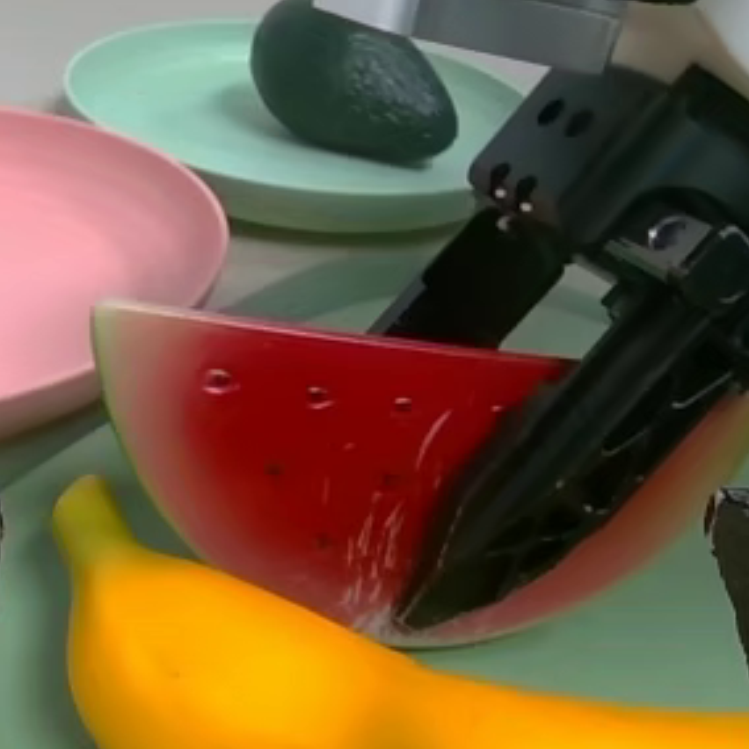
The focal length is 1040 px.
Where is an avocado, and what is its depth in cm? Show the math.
Position in the image: (349, 88)
Edges: (253, 42), (454, 134)
Apparent span = √((454 − 253)² + (134 − 42)²) = 221 px
True span ≈ 8.8 cm
Distance from the camera = focal length × true span / apparent span = 1040 × 8.8 / 221 = 41.4 cm
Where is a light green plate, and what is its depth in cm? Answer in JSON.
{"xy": [172, 88], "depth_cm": 44.9}
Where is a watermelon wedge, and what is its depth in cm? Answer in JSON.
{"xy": [301, 452], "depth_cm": 19.0}
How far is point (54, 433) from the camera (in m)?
0.255
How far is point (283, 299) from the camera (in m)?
0.326
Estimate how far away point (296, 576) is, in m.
0.199
